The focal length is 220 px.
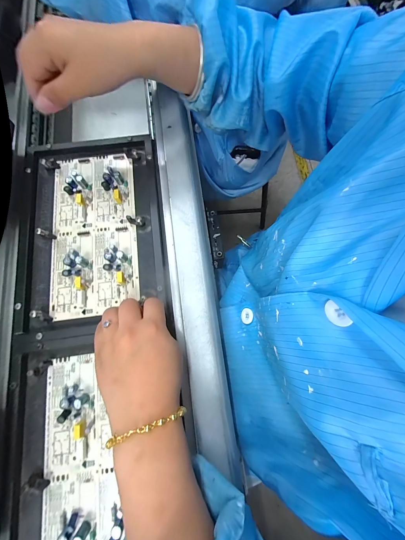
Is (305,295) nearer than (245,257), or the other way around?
(305,295)

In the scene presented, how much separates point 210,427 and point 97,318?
0.550 feet

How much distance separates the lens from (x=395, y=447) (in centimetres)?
11.4

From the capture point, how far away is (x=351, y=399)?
13.1 centimetres

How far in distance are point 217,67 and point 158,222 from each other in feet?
0.542

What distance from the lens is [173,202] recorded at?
280mm

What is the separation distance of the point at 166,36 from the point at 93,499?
1.466 feet

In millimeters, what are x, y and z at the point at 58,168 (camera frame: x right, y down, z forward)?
(-197, -138, 306)

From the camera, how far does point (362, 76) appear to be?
0.595 feet

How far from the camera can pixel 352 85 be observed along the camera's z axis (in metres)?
0.190

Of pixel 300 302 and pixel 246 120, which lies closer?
pixel 300 302

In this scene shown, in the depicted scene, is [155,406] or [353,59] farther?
[353,59]

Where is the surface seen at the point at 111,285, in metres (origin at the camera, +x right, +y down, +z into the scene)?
(-0.109, 0.019, 0.265)

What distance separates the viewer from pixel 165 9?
238mm

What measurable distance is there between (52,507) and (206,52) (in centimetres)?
46.1

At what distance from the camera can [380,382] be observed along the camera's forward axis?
12.3cm

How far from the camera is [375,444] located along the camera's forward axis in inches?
4.71

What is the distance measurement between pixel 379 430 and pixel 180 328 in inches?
6.87

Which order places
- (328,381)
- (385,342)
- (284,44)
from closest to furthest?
(385,342)
(328,381)
(284,44)

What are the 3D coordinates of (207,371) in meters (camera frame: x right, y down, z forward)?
(0.006, 0.105, 0.229)

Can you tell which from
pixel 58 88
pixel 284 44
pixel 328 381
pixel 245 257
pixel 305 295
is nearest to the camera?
pixel 328 381

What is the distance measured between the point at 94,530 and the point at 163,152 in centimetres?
42.0

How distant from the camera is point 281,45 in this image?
8.99 inches
